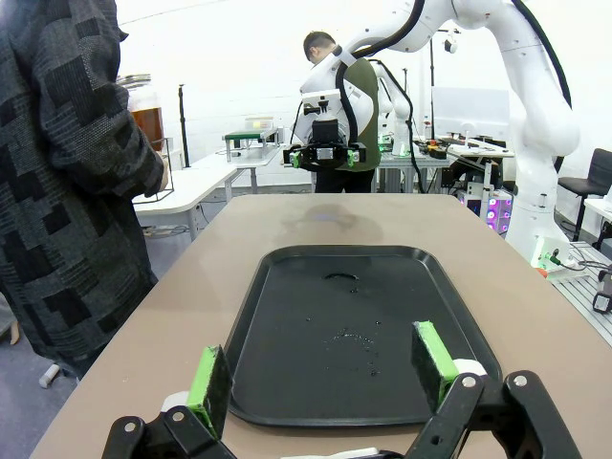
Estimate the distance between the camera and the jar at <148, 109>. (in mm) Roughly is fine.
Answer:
It's roughly 868 mm from the lens.
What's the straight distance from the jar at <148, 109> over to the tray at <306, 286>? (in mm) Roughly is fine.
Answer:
Roughly 736 mm.
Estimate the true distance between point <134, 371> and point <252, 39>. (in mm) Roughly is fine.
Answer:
Approximately 3654 mm.
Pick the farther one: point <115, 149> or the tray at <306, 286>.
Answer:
The tray at <306, 286>, by depth.
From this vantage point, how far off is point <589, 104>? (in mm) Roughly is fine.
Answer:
About 2259 mm from the camera.
